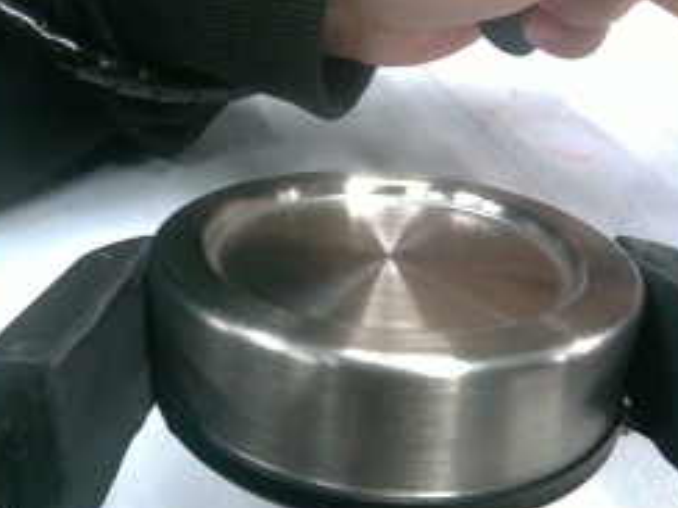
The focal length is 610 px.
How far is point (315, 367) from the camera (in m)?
0.065
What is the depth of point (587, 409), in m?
0.072
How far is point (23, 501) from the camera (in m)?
0.065
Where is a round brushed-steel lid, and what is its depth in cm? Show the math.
Location: (395, 315)
Endpoints: (154, 336), (625, 360)
Apparent size = √((625 - 154)² + (360 - 336)²) = 472 px
Physical size ≈ 6.0 cm
Depth = focal length × physical size / apparent size = 610 × 6.0 / 472 = 7.8 cm
